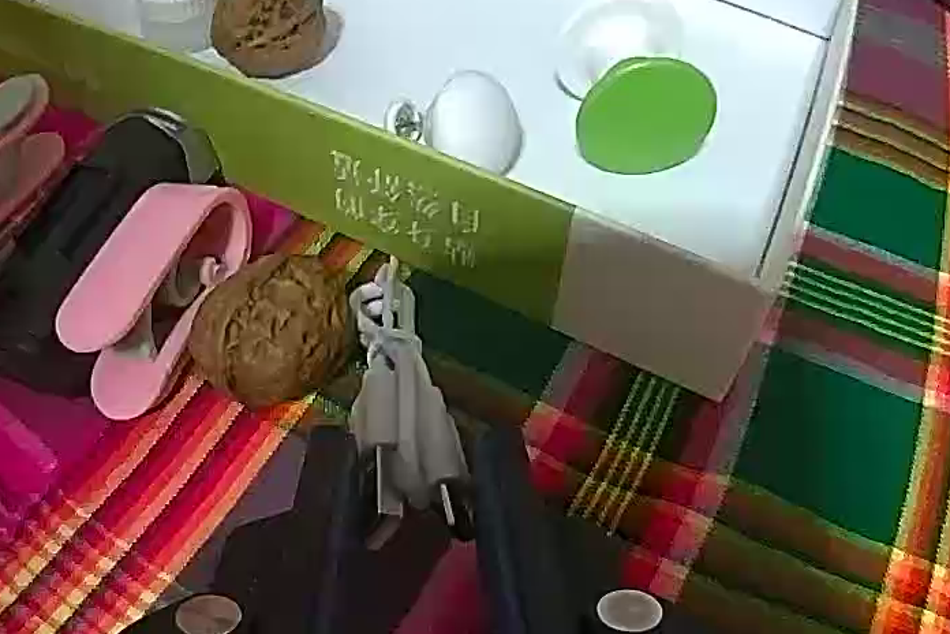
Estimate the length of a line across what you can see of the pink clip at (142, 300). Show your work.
Actual span ~ 4.4 cm
Edge pixels: (91, 386), (211, 187)
Span in the image = sqrt((211 - 91)**2 + (386 - 187)**2) = 232 px
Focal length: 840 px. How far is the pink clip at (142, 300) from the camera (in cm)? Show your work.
Depth = focal length * actual span / span in the image = 840 * 4.4 / 232 = 15.9 cm
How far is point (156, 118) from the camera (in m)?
0.178
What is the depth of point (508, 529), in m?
0.093
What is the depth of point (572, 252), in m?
0.145
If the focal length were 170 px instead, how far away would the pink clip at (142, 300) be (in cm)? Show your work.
Depth = focal length * actual span / span in the image = 170 * 4.4 / 232 = 3.2 cm
